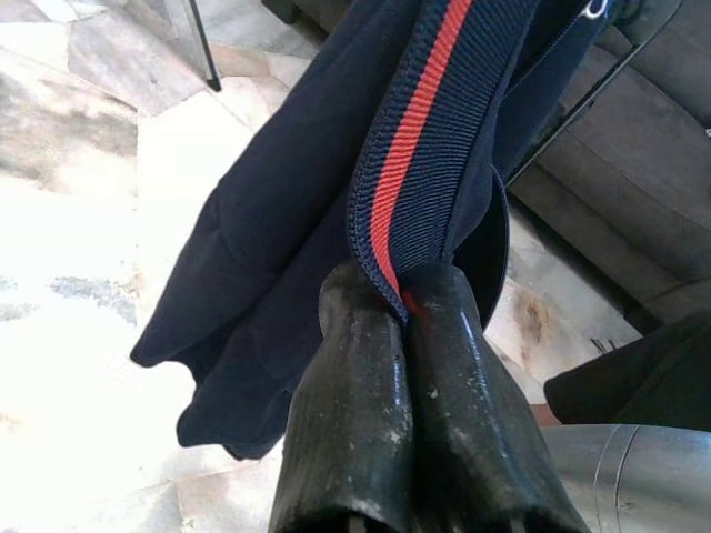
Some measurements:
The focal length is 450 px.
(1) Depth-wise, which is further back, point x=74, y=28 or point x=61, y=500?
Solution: Point x=74, y=28
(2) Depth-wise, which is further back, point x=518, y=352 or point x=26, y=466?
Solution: Point x=518, y=352
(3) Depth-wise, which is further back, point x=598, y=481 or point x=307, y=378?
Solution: Point x=598, y=481
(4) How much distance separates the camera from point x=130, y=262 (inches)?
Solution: About 30.3 in
